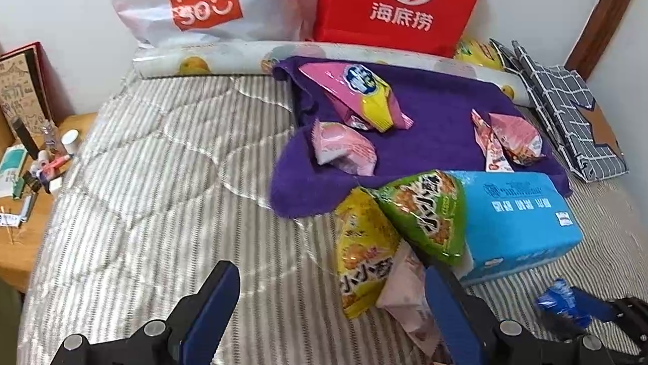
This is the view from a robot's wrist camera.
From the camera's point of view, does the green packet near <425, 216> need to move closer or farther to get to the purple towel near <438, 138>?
farther

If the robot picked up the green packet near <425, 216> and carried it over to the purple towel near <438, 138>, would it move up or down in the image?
up

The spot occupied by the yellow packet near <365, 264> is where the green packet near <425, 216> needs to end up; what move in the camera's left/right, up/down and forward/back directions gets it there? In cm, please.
left: 4.0 centimeters, down: 3.3 centimeters, forward: 0.4 centimeters

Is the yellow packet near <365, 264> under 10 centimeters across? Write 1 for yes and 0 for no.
1

